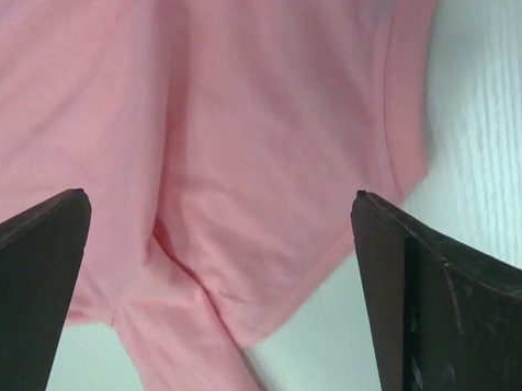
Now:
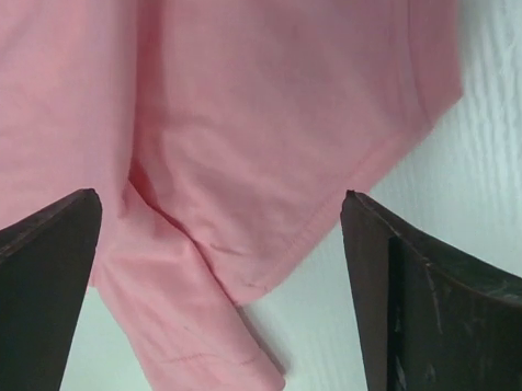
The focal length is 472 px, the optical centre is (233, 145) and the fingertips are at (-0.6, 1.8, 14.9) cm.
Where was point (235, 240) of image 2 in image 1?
[240, 288]
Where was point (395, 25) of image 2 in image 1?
[373, 115]
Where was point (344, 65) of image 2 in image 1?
[333, 145]
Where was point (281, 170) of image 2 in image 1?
[280, 229]
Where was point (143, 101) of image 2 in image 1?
[167, 167]
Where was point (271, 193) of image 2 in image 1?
[272, 248]
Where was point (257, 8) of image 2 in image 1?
[263, 97]
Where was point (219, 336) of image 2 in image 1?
[224, 377]
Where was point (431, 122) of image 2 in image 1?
[403, 193]
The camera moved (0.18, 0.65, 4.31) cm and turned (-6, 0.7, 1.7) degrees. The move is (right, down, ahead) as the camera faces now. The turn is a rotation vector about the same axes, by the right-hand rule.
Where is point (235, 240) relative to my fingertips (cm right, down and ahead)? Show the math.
In image 1: (240, 288)
Lens distortion: small
Corrected for the turn = (240, 288) rotated by (6, -0.7, -1.7) degrees = (238, 235)
Parallax in y = 235 − 240 = -5 px, too small to triangulate
Depth by eye ≈ 23.2 cm
Right of the camera = (x − centre x) × depth / focal length = (235 − 233) × 23.2 / 472 = 0.1 cm
Down from the camera = (y − centre y) × depth / focal length = (240 − 145) × 23.2 / 472 = 4.7 cm
Offset = (right, down, depth) − fingertips = (0.1, 4.7, 23.2) − (-0.6, 1.8, 14.9) = (0.7, 2.9, 8.3) cm
Is that point where the fingertips would close? no
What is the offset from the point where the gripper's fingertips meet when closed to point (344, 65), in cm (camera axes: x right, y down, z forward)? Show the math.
In image 1: (333, 145)
Lens distortion: small
Corrected for the turn = (333, 145) rotated by (6, -0.7, -1.7) degrees = (327, 93)
Parallax in y = 93 − 65 = 28 px
Pixels from centre = 93 − 145 = -52 px
Depth = (focal length × move down − pixels from centre × move ahead) / parallax = (472 × 0.65 − (-52) × 4.31) / 28 = (306.8 − (-224.12)) / 28 = 530.92 / 28 = 19.0 cm
Right of the camera = (x − centre x) × depth / focal length = (344 − 233) × 19.0 / 472 = 4.5 cm
Down from the camera = (y − centre y) × depth / focal length = (65 − 145) × 19.0 / 472 = -3.2 cm
Offset = (right, down, depth) − fingertips = (4.5, -3.2, 19.0) − (-0.6, 1.8, 14.9) = (5.1, -5.0, 4.1) cm
Is that point where the fingertips would close? no
